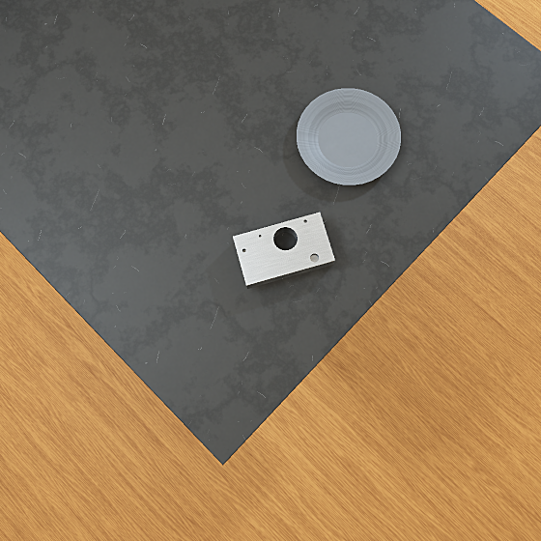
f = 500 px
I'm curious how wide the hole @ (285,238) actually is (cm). 4.4
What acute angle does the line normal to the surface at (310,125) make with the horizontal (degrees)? 68
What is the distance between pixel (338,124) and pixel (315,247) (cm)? 26.9
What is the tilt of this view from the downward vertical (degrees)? 11
